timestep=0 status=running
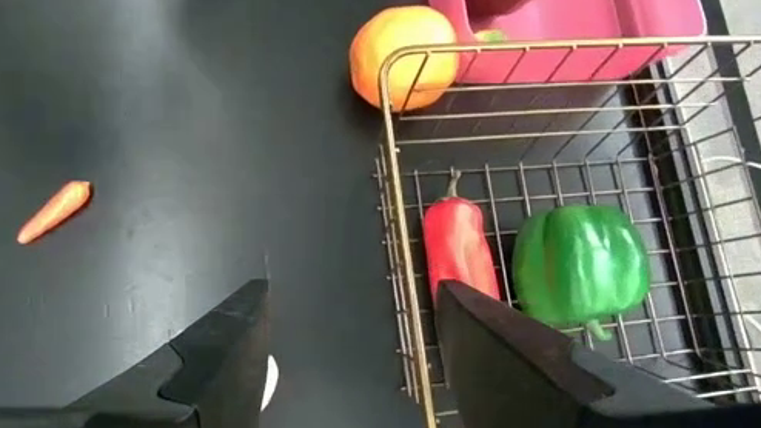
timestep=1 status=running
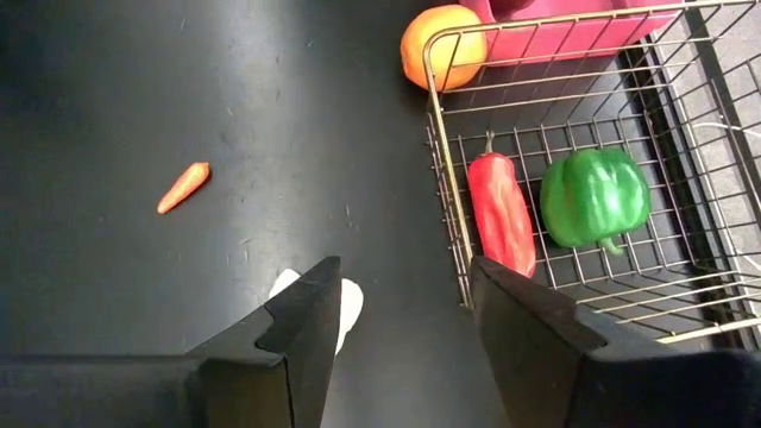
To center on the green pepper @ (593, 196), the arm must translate right.
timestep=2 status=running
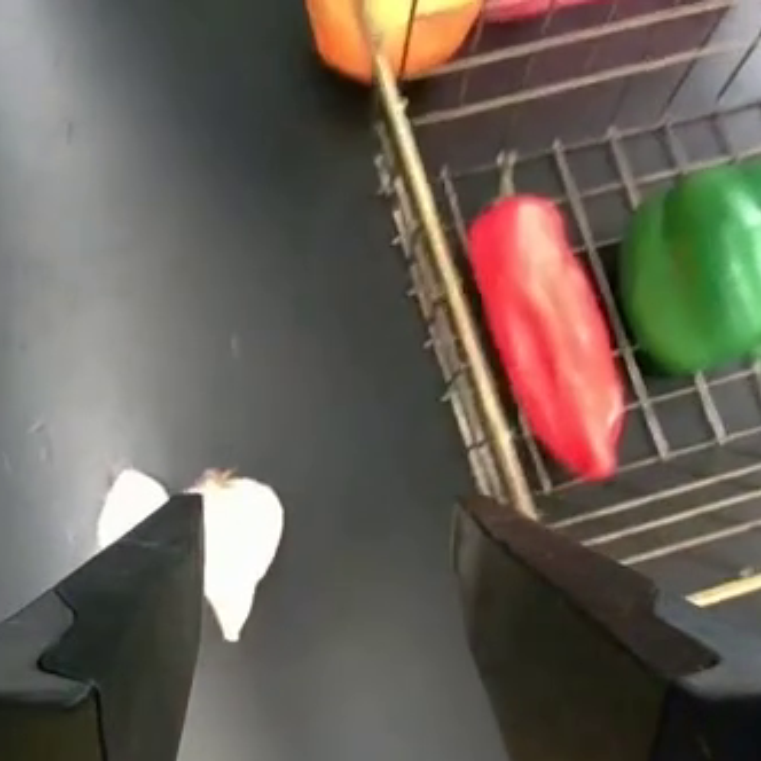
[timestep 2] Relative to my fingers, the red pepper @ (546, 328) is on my right.
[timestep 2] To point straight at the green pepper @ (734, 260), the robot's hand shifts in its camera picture up.
